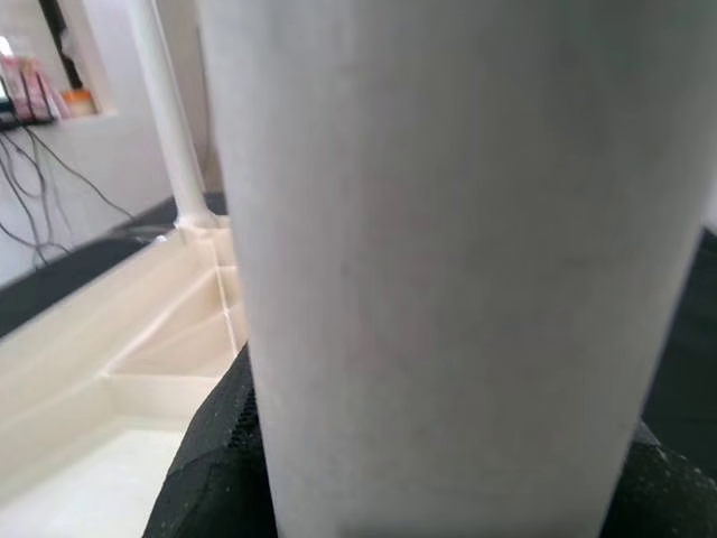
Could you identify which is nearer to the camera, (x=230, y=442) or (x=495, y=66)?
(x=495, y=66)

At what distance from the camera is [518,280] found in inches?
1.91

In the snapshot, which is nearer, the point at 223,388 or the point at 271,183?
the point at 271,183

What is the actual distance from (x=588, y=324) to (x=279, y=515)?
1.92 inches

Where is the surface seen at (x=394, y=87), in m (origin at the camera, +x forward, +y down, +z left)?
(0.043, -0.017, -0.003)

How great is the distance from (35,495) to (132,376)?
0.264ft

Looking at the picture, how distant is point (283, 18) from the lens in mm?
44

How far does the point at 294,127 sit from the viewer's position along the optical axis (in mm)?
47

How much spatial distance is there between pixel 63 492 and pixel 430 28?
323 mm

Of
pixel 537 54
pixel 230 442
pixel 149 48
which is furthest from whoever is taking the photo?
pixel 149 48

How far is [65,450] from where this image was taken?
0.968 ft

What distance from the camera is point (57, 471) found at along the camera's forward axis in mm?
278

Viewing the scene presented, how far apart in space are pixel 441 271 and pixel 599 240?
0.054ft

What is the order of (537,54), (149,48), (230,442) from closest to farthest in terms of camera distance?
1. (537,54)
2. (230,442)
3. (149,48)

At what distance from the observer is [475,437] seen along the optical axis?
0.056 metres

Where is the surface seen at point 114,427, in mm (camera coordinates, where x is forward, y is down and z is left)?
(309, 111, 167)

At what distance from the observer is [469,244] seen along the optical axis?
4.7 cm

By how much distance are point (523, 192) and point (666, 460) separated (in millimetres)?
46

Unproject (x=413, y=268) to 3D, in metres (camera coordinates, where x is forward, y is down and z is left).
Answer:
(0.049, 0.000, -0.006)

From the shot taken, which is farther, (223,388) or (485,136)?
(223,388)

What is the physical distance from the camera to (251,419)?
0.221 feet

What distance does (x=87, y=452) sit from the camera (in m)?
0.291
